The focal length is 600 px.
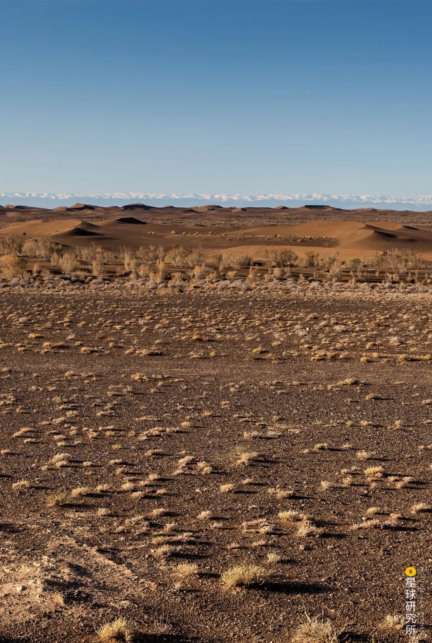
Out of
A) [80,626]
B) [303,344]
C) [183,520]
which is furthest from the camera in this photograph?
[303,344]

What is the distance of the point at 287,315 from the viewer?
1256 inches

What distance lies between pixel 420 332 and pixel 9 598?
76.7 ft

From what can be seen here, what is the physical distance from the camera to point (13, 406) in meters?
14.4

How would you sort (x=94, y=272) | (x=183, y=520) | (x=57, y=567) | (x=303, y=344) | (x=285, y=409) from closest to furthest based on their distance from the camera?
(x=57, y=567) → (x=183, y=520) → (x=285, y=409) → (x=303, y=344) → (x=94, y=272)

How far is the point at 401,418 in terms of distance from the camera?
13492mm

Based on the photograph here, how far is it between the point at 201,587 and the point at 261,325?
904 inches

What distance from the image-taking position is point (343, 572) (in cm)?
647

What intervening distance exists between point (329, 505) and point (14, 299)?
32.2m

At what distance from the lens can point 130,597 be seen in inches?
233

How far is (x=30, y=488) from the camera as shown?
357 inches

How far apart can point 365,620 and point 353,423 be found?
7802mm

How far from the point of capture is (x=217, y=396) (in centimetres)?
1591

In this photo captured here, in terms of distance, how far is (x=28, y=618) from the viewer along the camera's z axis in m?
5.51

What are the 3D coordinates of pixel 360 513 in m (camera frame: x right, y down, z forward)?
(1.96, 2.60, 8.12)

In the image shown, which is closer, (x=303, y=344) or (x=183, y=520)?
(x=183, y=520)

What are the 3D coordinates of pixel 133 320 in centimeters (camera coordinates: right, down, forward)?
(-414, -7, 2988)

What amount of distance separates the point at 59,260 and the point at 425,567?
5687 centimetres

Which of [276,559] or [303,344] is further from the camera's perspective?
[303,344]

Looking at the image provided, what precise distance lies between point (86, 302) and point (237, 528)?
2994cm

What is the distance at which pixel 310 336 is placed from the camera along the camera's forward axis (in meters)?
26.0

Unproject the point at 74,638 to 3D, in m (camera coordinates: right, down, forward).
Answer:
(-1.23, 2.77, 5.22)

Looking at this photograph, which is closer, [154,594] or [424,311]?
[154,594]
